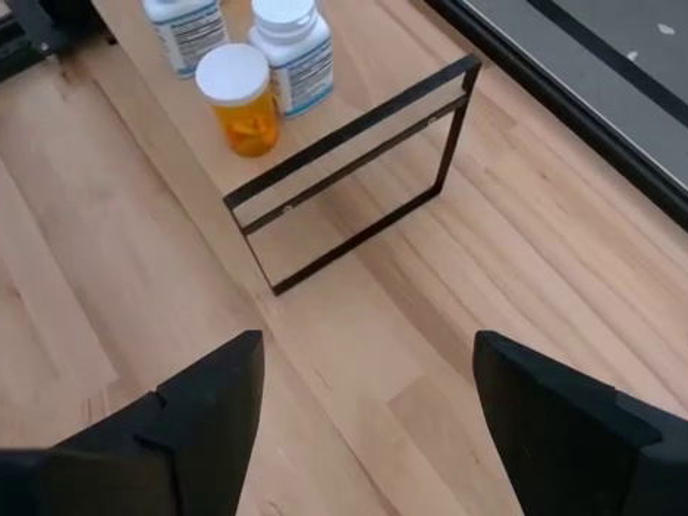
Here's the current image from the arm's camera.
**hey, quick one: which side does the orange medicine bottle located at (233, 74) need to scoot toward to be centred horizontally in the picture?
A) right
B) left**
A) right

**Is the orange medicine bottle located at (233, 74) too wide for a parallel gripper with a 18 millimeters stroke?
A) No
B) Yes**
B) Yes

